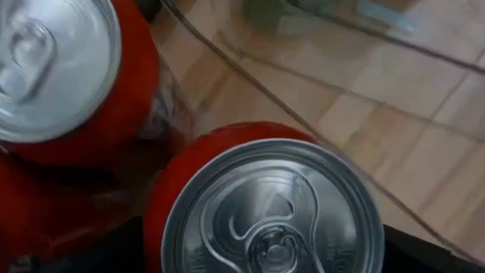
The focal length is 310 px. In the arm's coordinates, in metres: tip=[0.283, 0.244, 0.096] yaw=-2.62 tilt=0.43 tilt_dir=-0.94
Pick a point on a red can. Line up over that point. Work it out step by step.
Red can: pixel (265, 232)
Spot straight below the gripper: (243, 231)
Offset right in the picture ≈ 0.004 m
Offset up in the picture ≈ 0.003 m
Picture right, in the arm's axes = (cos(yaw), sin(yaw)) = (cos(-2.62), sin(-2.62)) = (-0.867, -0.498)
Picture up, in the arm's axes = (-sin(yaw), cos(yaw)) = (0.498, -0.867)
Move = offset right * picture right + offset up * picture up = 0.004 * (-0.867, -0.498) + 0.003 * (0.498, -0.867) = (-0.002, -0.005) m
Goal = tip + move = (0.283, 0.244) + (-0.002, -0.005) = (0.281, 0.239) m
Length of the move = sqrt((-0.002)^2 + (-0.005)^2) = 0.005 m
Already lined up (within 0.02 m)? 0.005 < 0.02, so yes
